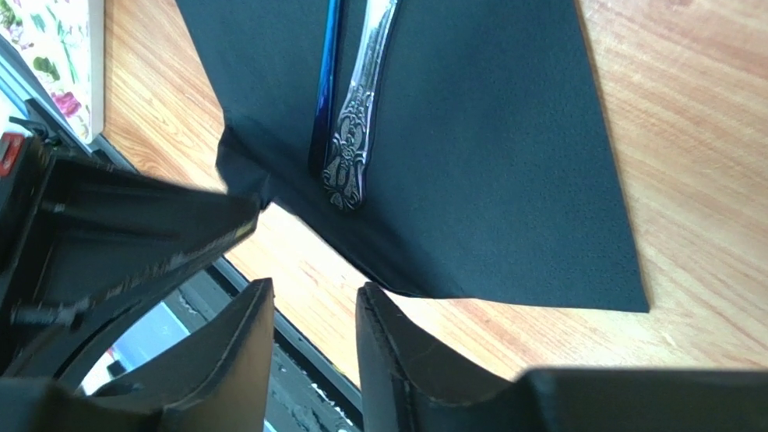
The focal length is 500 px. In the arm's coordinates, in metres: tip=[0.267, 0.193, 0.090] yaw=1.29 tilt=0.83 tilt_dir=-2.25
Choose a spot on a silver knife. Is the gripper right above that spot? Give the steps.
Silver knife: at (347, 159)
Spot straight below the gripper: (458, 192)
Gap right in the image ≈ -0.056 m
Gap up in the image ≈ -0.004 m
Image right, in the arm's axes = (cos(yaw), sin(yaw)) = (cos(1.29), sin(1.29)) = (0.277, 0.961)
Image up, in the arm's axes = (-sin(yaw), cos(yaw)) = (-0.961, 0.277)
Move = gap right × image right + gap up × image up = -0.056 × (0.277, 0.961) + (-0.004) × (-0.961, 0.277) = (-0.012, -0.055) m
Goal = tip + move = (0.267, 0.193) + (-0.012, -0.055) = (0.255, 0.138) m
Distance to move = √((-0.012)² + (-0.055)²) = 0.056 m
Lined up (within 0.02 m)? 0.056 ≥ 0.02, so no
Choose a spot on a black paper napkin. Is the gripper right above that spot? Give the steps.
Black paper napkin: at (492, 221)
Spot straight below the gripper: (458, 192)
Gap right in the image ≈ 0.016 m
Gap up in the image ≈ -0.006 m
Image right, in the arm's axes = (cos(yaw), sin(yaw)) = (cos(1.29), sin(1.29)) = (0.277, 0.961)
Image up, in the arm's axes = (-sin(yaw), cos(yaw)) = (-0.961, 0.277)
Move = gap right × image right + gap up × image up = 0.016 × (0.277, 0.961) + (-0.006) × (-0.961, 0.277) = (0.010, 0.014) m
Goal = tip + move = (0.267, 0.193) + (0.010, 0.014) = (0.277, 0.207) m
Distance to move = √(0.010² + 0.014²) = 0.017 m
Lined up (within 0.02 m)? 0.017 < 0.02, so yes
